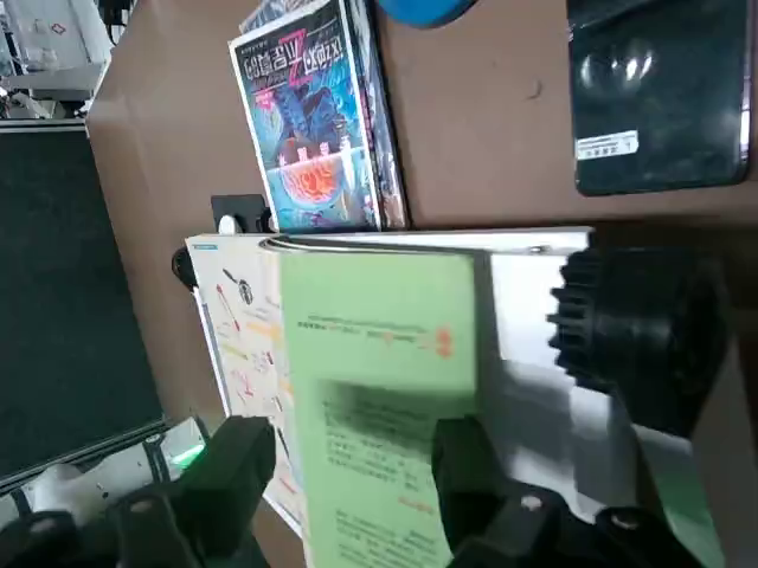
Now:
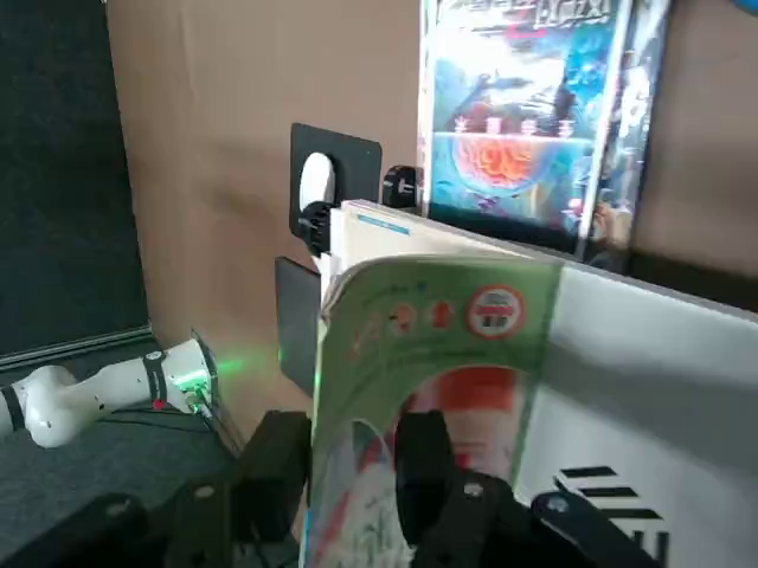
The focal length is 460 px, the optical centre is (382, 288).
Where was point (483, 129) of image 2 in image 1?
[297, 159]
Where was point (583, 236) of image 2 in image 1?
[378, 223]
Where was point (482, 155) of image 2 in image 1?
[302, 180]
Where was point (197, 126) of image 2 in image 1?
[158, 220]
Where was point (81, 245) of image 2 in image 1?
[90, 351]
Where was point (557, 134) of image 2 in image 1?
[342, 148]
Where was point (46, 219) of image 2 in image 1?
[56, 332]
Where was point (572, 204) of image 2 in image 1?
[366, 200]
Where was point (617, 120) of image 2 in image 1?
[372, 126]
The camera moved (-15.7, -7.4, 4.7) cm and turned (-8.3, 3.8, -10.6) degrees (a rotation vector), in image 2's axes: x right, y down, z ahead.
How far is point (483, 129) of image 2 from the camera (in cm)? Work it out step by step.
Same point in image 1: (297, 159)
Lens distortion: small
Corrected for the turn = (297, 159) rotated by (8.3, -3.8, 10.6) degrees = (293, 64)
Shift in x = 293 - 483 = -190 px
Pixels from centre = 293 - 382 = -89 px
Depth = (focal length * move right - pixels from centre * move ahead) / shift = (460 * (-15.7) - (-89) * 4.7) / (-190) = (-7222 - (-418.3)) / (-190) = -6803.7 / (-190) = 35.8 cm
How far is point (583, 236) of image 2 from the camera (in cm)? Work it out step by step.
Same point in image 1: (378, 223)
Lens distortion: small
Corrected for the turn = (378, 223) rotated by (8.3, -3.8, 10.6) degrees = (366, 151)
Shift in x = 366 - 583 = -217 px
Pixels from centre = 366 - 382 = -16 px
Depth = (focal length * move right - pixels from centre * move ahead) / shift = (460 * (-15.7) - (-16) * 4.7) / (-217) = (-7222 - (-75.2)) / (-217) = -7146.8 / (-217) = 32.9 cm
